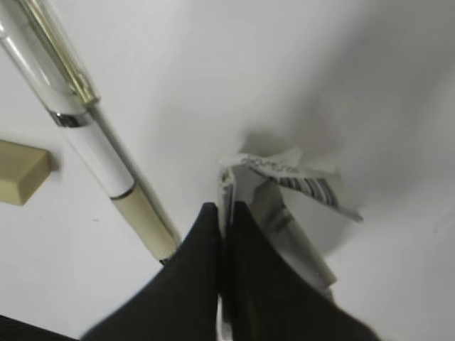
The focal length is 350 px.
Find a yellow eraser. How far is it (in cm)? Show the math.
Position in the image: (24, 165)
Edge pixels: (25, 146), (25, 202)
Apparent size = 202 - 146 = 56 px
True size ≈ 2.2 cm
Depth = focal length * true size / apparent size = 350 * 2.2 / 56 = 13.8 cm
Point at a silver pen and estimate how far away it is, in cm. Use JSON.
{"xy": [32, 38], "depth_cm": 10.2}
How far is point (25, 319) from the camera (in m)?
0.24
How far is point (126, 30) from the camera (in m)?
0.10
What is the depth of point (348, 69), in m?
0.10
